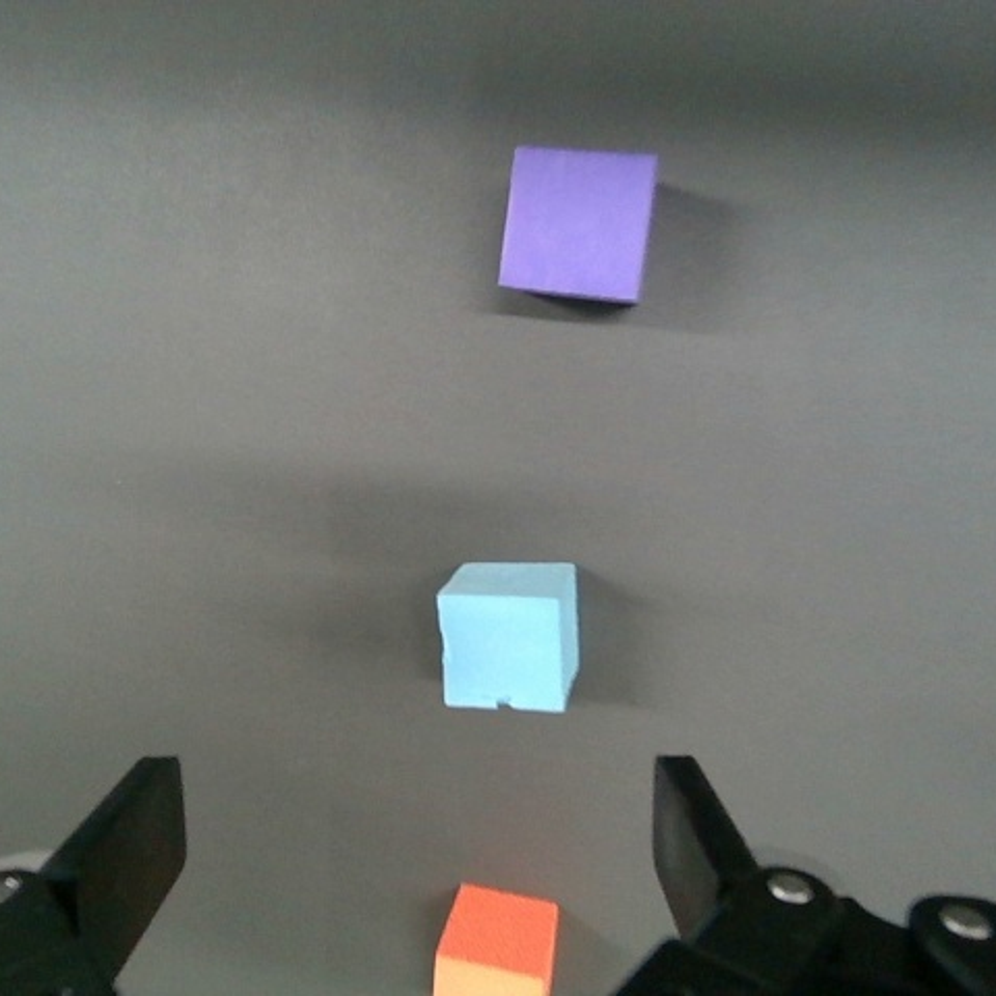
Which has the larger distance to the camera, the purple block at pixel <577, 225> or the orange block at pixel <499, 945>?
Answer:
The orange block.
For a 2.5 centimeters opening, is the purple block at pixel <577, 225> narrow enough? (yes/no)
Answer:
No.
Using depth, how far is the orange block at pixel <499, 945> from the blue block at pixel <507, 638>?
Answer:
19.2 centimeters.
